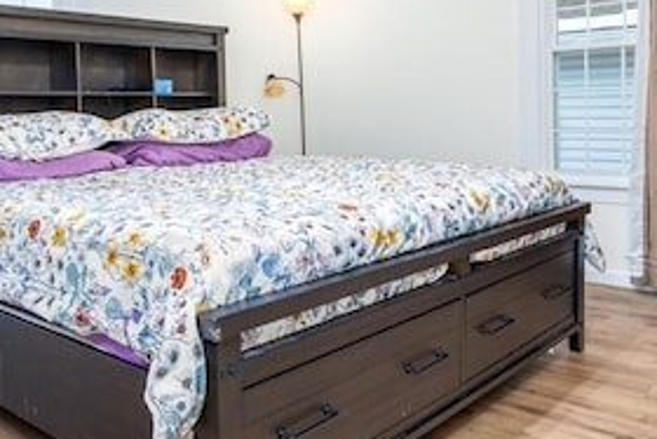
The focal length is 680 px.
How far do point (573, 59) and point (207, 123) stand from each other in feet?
7.16

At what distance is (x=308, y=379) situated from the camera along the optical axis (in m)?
1.68

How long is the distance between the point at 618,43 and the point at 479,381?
2423 millimetres

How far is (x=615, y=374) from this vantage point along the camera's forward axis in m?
2.80

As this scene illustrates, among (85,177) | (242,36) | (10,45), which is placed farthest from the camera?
(242,36)

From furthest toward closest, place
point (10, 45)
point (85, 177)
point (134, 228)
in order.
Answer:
1. point (10, 45)
2. point (85, 177)
3. point (134, 228)

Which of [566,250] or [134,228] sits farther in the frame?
[566,250]

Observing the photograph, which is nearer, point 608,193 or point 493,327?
point 493,327

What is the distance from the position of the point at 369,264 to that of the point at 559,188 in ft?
4.26

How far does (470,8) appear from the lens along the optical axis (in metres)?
4.27

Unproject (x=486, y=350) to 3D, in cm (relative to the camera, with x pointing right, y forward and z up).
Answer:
(51, 238, -42)

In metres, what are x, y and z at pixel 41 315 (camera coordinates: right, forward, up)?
(-0.79, 1.88, -0.26)

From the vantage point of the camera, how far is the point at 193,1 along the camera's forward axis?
4.36m

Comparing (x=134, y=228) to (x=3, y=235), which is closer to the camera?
(x=134, y=228)

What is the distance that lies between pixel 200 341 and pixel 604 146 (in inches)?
128

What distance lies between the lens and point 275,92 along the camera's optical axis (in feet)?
16.2

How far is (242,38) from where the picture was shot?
4726mm

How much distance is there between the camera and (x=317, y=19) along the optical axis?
503cm

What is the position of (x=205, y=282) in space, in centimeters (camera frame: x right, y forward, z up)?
(-26, 145, -13)

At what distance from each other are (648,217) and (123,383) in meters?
3.07

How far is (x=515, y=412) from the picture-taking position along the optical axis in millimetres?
2482

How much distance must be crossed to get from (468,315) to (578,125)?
2275 mm

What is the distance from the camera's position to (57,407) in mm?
1894
